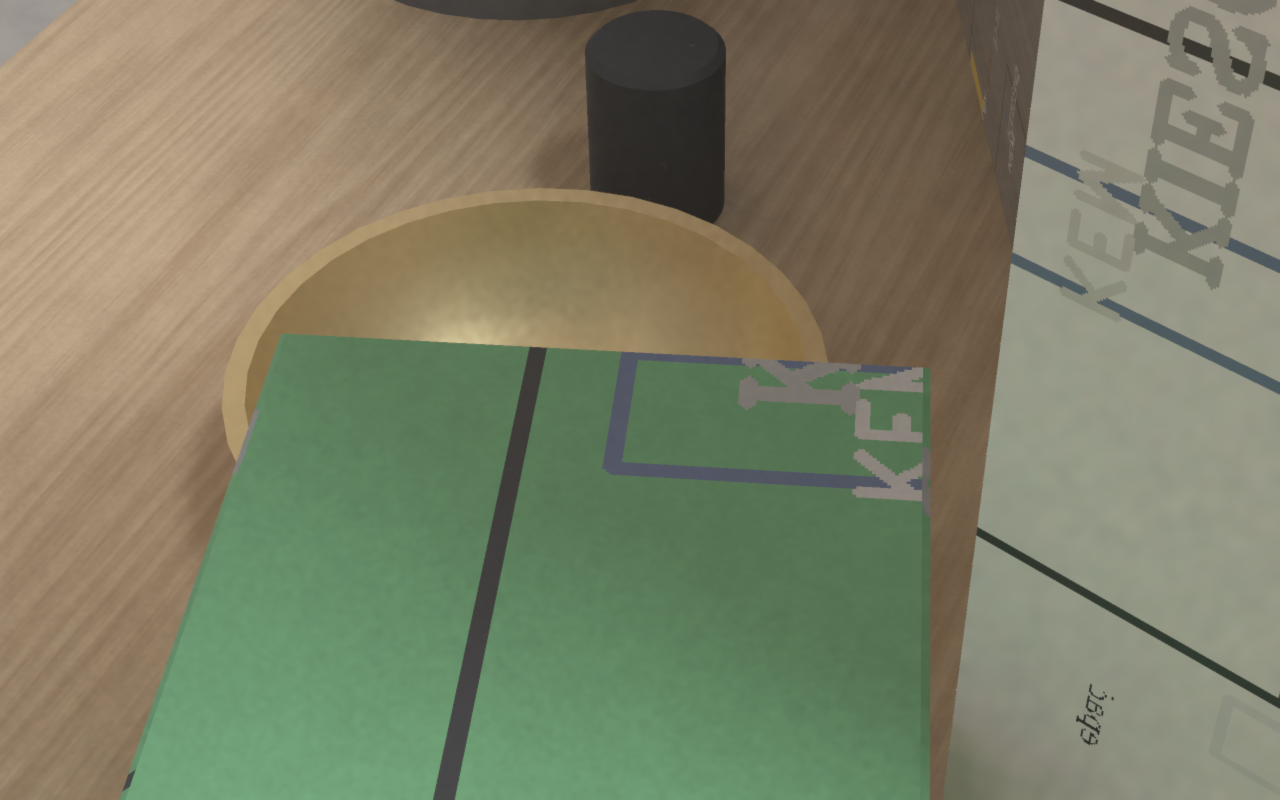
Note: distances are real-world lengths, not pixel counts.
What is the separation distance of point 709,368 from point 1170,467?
6.9 cm

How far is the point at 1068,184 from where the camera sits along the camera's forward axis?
0.443 ft

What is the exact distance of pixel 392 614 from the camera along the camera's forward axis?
18.2 cm

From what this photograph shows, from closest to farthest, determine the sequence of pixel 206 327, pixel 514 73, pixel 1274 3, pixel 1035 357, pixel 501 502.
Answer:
pixel 1274 3 < pixel 1035 357 < pixel 501 502 < pixel 206 327 < pixel 514 73

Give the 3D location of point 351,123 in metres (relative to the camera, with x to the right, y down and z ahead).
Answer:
(-0.050, -0.048, 0.370)

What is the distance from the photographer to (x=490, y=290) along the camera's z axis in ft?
1.036

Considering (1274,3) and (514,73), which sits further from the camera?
(514,73)

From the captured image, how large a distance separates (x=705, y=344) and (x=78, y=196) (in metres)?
0.117

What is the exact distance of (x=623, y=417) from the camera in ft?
0.655

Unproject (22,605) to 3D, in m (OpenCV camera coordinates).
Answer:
(-0.084, 0.028, 0.288)

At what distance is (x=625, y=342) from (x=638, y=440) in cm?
11.7

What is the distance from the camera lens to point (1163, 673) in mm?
154

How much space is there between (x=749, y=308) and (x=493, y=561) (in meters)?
0.122

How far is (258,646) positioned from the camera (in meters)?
0.179

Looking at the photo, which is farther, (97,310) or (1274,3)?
(97,310)

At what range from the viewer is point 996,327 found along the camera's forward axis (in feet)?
1.072

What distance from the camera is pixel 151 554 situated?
29.4 centimetres
